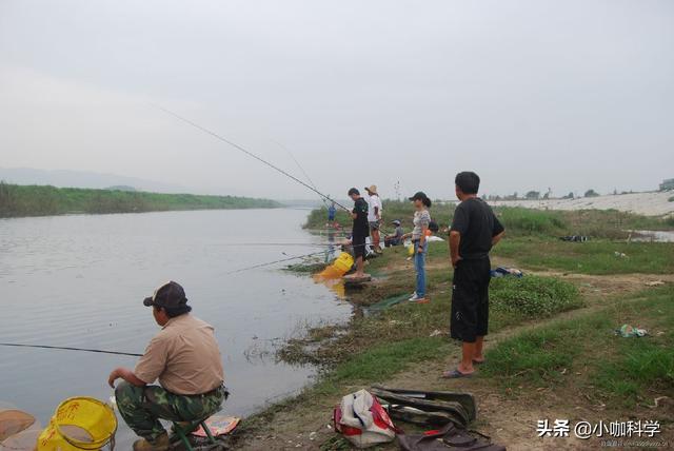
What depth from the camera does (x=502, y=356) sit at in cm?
514

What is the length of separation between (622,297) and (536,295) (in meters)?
1.44

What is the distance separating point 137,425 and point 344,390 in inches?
79.3

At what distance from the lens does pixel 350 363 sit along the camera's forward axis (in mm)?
6168

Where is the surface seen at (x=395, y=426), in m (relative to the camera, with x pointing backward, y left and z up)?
(-4.05, -0.46, -1.57)

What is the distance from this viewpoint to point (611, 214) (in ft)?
86.1

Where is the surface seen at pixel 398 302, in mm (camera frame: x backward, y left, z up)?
(-9117, -1084, -1362)

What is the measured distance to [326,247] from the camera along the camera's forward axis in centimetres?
2008

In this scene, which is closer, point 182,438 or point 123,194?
point 182,438

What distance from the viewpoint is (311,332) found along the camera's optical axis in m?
7.81

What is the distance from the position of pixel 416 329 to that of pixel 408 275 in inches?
175

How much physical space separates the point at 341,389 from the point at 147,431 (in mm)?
1930

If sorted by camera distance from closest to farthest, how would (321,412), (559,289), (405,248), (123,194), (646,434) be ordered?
1. (646,434)
2. (321,412)
3. (559,289)
4. (405,248)
5. (123,194)

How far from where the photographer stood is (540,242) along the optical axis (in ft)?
51.7

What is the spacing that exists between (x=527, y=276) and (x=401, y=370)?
3948mm

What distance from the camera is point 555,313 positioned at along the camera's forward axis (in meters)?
7.39

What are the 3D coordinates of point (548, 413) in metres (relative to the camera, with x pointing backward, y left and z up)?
(-4.12, -1.68, -1.50)

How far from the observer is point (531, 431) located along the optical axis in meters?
3.86

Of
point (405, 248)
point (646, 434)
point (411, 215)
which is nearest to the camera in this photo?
point (646, 434)

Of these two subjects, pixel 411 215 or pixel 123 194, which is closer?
pixel 411 215

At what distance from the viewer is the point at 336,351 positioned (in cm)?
670

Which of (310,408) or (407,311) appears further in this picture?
(407,311)

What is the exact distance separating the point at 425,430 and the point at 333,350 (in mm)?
2847
